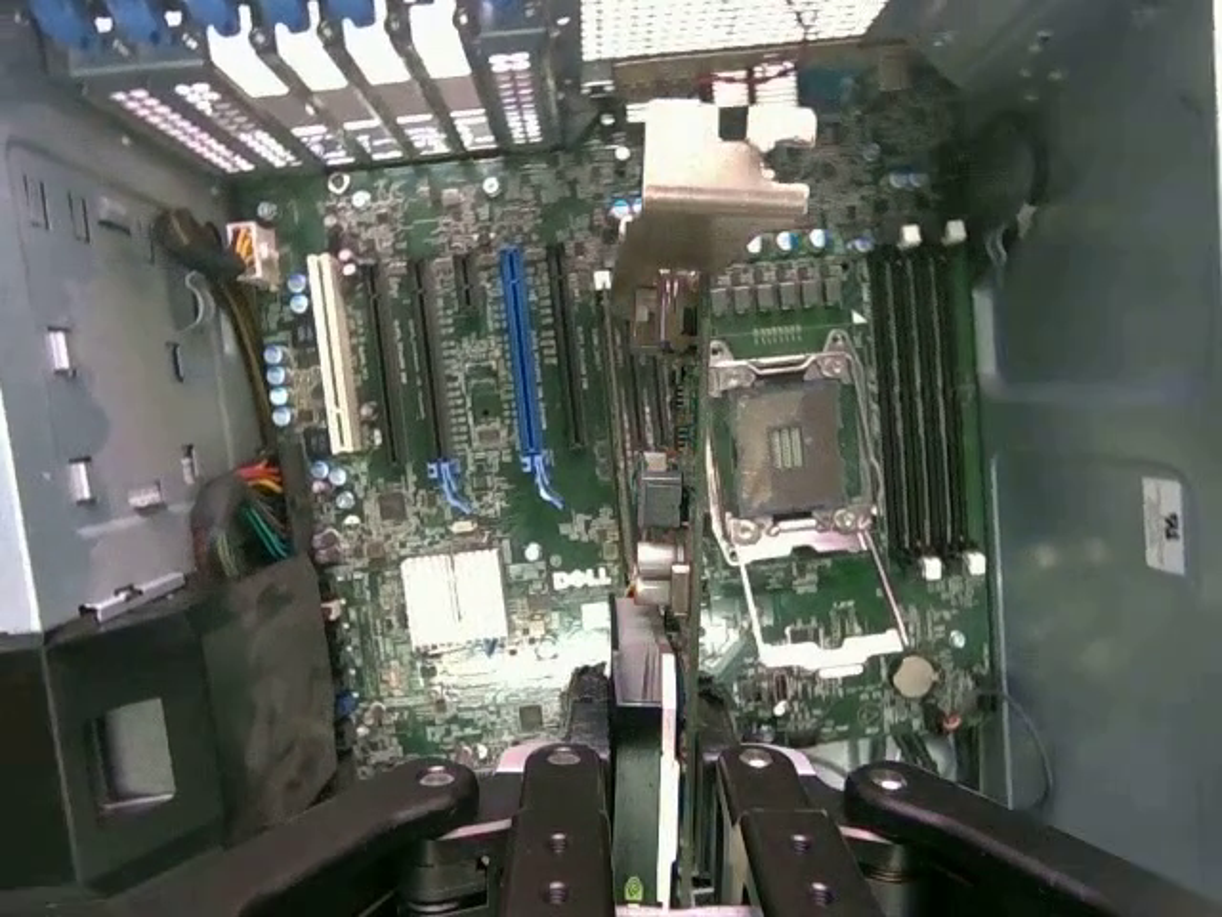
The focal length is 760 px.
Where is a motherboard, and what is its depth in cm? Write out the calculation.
Position in the image: (468, 400)
Edge pixels: (311, 467), (974, 387)
Size in the image = √((974 - 311)² + (467 - 387)²) = 668 px
Actual size ≈ 30.2 cm
Distance from the camera = focal length · actual size / size in the image = 760 · 30.2 / 668 = 34.4 cm
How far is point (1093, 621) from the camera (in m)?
0.276
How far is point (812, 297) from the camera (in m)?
0.334
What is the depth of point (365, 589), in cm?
34.5
